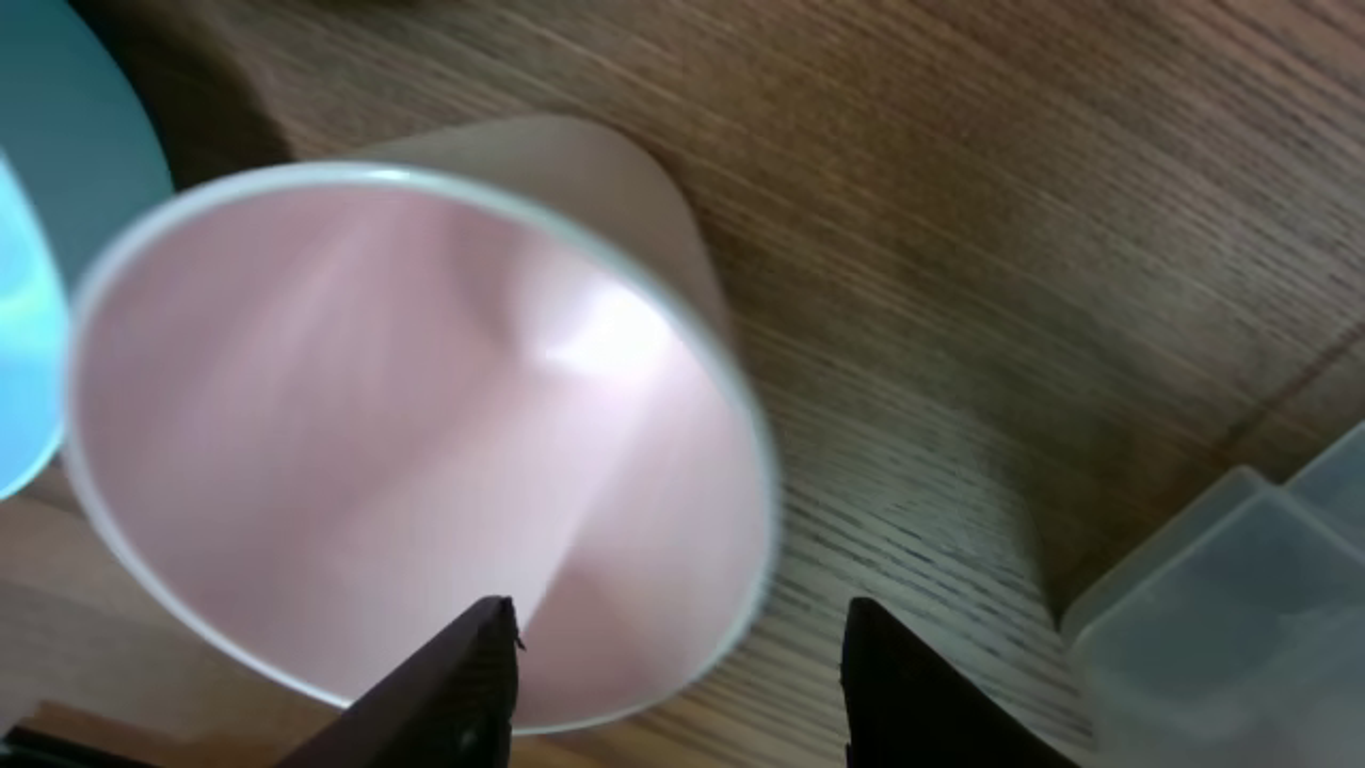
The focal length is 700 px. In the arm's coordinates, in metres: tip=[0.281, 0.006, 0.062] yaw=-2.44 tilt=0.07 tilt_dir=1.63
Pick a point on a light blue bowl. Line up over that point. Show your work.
Light blue bowl: pixel (88, 171)
Going straight down, the gripper lands at: (677, 630)
Error right in the picture ≈ -0.099 m
Error up in the picture ≈ 0.051 m
Picture right, in the arm's axes = (cos(yaw), sin(yaw)) = (cos(-2.44), sin(-2.44)) = (-0.764, -0.645)
Picture up, in the arm's axes = (-sin(yaw), cos(yaw)) = (0.645, -0.764)
Move = error right × picture right + error up × picture up = -0.099 × (-0.764, -0.645) + 0.051 × (0.645, -0.764) = (0.109, 0.025) m
Target = tip + move = (0.281, 0.006) + (0.109, 0.025) = (0.390, 0.031) m
Length of the move = √(0.109² + 0.025²) = 0.112 m
Lined up already (within 0.02 m)? 0.112 ≥ 0.02, so no
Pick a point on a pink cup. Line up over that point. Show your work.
Pink cup: pixel (414, 417)
Going straight down, the gripper lands at: (677, 630)
Error right in the picture ≈ -0.053 m
Error up in the picture ≈ 0.005 m
Picture right, in the arm's axes = (cos(yaw), sin(yaw)) = (cos(-2.44), sin(-2.44)) = (-0.764, -0.645)
Picture up, in the arm's axes = (-sin(yaw), cos(yaw)) = (0.645, -0.764)
Move = error right × picture right + error up × picture up = -0.053 × (-0.764, -0.645) + 0.005 × (0.645, -0.764) = (0.044, 0.030) m
Target = tip + move = (0.281, 0.006) + (0.044, 0.030) = (0.325, 0.036) m
Length of the move = √(0.044² + 0.030²) = 0.053 m
Lined up already (within 0.02 m)? 0.053 ≥ 0.02, so no
